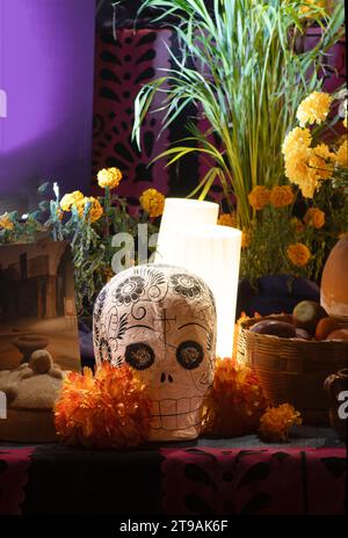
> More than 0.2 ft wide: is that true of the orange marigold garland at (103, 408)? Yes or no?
yes
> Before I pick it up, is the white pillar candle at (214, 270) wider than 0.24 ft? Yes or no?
yes
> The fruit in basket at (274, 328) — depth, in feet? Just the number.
7
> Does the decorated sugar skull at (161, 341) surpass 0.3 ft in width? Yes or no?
yes
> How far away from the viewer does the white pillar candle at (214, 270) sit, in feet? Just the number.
7
